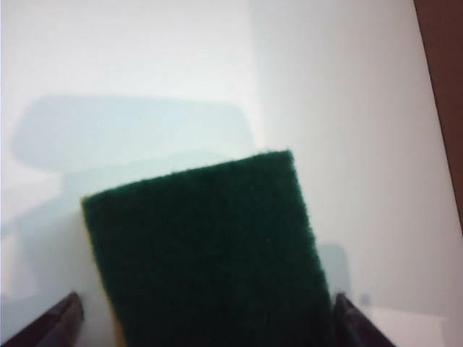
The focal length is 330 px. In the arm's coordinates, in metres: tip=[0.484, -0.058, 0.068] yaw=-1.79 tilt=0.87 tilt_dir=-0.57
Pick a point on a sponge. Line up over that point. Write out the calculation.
Sponge: at (205, 251)
Where the gripper would land: (205, 305)
Error right in the picture: about -0.003 m
Error up in the picture: about 0.015 m
Picture right, in the arm's axes = (cos(yaw), sin(yaw)) = (cos(-1.79), sin(-1.79)) = (-0.217, -0.976)
Picture up, in the arm's axes = (-sin(yaw), cos(yaw)) = (0.976, -0.217)
Move = error right * picture right + error up * picture up = -0.003 * (-0.217, -0.976) + 0.015 * (0.976, -0.217) = (0.015, 0.000) m
Target = tip + move = (0.484, -0.058) + (0.015, 0.000) = (0.499, -0.058) m
Length of the move = sqrt(0.015^2 + 0.000^2) = 0.015 m
Lined up before the move (within 0.02 m)? 0.015 < 0.02, so yes
